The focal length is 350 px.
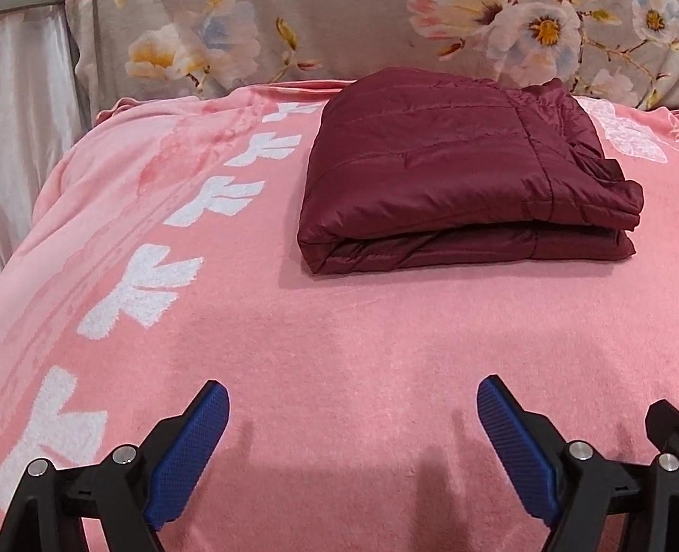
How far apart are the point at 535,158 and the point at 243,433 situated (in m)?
0.224

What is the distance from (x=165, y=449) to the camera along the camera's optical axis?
0.239ft

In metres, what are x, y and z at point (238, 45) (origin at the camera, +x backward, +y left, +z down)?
(-0.524, 0.191, -0.427)

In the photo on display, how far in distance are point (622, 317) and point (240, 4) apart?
0.677 m

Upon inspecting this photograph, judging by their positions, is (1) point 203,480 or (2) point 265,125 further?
(2) point 265,125

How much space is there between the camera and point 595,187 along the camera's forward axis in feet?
0.548

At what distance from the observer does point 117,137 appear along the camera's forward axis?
0.464 m

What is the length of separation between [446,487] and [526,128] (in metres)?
0.230

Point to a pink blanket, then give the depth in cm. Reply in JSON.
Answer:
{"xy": [351, 346], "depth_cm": 17.8}

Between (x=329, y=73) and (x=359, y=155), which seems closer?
(x=359, y=155)

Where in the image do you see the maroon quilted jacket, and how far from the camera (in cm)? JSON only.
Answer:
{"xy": [465, 182], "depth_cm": 18.1}

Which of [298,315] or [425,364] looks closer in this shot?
[425,364]

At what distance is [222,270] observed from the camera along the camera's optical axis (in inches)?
9.84

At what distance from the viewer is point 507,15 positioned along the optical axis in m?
0.414

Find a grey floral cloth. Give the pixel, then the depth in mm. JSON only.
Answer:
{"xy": [380, 0], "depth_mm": 432}

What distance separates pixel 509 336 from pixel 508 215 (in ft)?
0.232

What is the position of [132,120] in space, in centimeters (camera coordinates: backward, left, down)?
(-49.8, 37.2, -27.7)

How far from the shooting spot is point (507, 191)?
0.570ft

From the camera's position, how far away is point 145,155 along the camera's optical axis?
43.6 cm

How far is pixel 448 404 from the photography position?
142 mm
